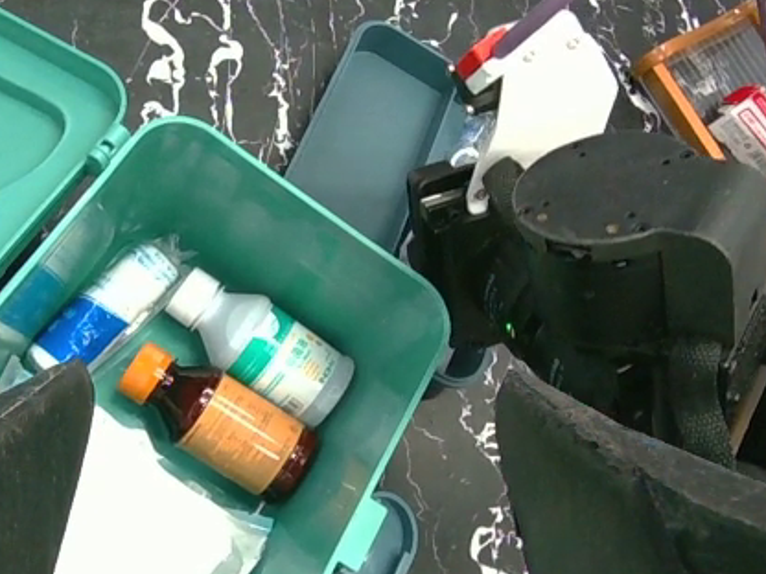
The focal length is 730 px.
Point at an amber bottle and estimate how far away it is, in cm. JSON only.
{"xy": [231, 427], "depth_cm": 34.5}
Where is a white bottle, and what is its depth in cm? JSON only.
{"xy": [256, 343], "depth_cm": 36.3}
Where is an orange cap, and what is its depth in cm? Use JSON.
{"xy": [146, 372], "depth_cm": 34.8}
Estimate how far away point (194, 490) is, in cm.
31.7
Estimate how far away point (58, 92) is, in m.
0.310
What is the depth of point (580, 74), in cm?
28.5
